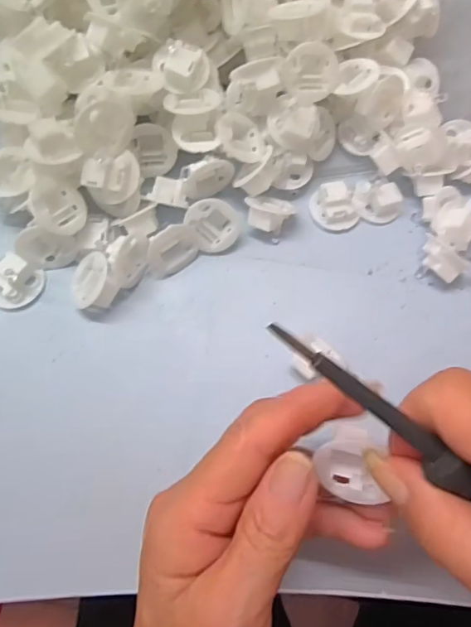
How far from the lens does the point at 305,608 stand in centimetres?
49.6

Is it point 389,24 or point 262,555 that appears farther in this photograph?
point 389,24

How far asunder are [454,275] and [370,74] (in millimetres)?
131

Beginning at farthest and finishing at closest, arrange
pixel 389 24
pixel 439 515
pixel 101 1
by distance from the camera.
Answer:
pixel 389 24 > pixel 101 1 > pixel 439 515

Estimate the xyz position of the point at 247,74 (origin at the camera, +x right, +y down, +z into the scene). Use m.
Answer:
(0.007, -0.134, 0.274)

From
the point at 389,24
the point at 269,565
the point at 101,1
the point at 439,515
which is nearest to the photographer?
the point at 439,515

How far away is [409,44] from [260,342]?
21.0 centimetres

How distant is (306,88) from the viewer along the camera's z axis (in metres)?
0.289

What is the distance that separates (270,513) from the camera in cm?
19.0

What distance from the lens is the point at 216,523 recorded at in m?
0.193

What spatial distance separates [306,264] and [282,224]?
3.0 cm

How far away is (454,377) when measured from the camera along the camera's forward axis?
0.525 feet

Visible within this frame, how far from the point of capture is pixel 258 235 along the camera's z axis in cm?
31.8

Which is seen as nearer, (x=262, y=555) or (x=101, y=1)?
(x=262, y=555)

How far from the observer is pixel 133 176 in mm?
292

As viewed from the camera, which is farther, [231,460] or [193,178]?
[193,178]

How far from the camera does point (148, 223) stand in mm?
302

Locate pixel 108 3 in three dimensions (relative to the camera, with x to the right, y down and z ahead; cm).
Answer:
(-7.0, -17.0, 26.9)

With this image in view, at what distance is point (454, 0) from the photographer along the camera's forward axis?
29.9 centimetres

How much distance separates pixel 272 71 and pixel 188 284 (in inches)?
5.22

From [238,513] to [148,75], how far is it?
0.235 metres

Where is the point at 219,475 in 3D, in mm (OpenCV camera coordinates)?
(-5, 58, 195)
